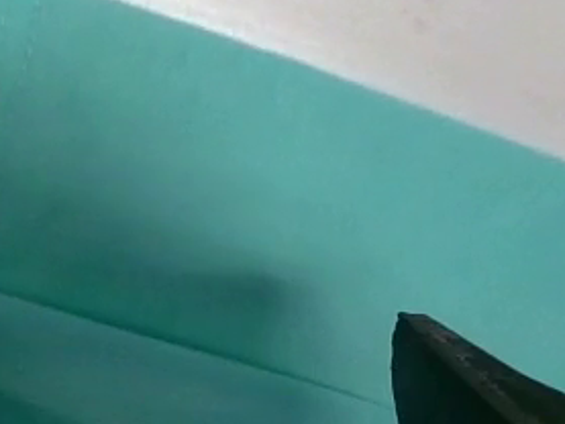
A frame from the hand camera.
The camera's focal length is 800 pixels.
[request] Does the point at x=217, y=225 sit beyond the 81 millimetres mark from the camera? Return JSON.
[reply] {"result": true}
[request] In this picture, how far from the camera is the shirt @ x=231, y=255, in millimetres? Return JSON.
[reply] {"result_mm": 187}
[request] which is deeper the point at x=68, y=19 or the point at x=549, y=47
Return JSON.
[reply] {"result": "point at x=549, y=47"}
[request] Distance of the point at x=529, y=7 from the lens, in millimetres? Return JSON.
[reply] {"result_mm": 207}
